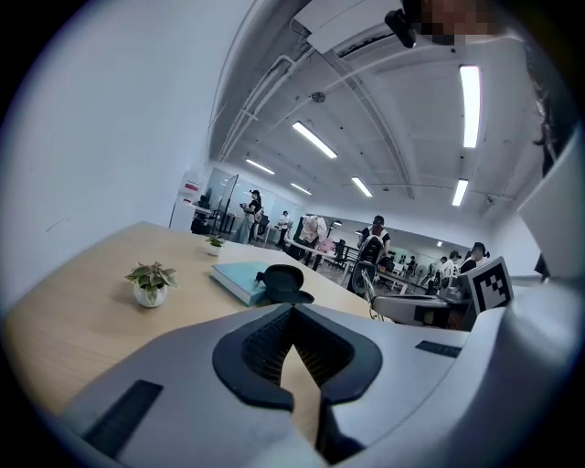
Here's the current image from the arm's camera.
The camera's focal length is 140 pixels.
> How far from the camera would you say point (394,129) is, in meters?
around 1.980 m
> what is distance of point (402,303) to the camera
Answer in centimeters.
around 13.0 cm
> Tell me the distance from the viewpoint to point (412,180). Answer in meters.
around 3.220 m
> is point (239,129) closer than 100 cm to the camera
no
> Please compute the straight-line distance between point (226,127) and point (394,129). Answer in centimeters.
around 404.0 cm
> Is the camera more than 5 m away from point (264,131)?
no
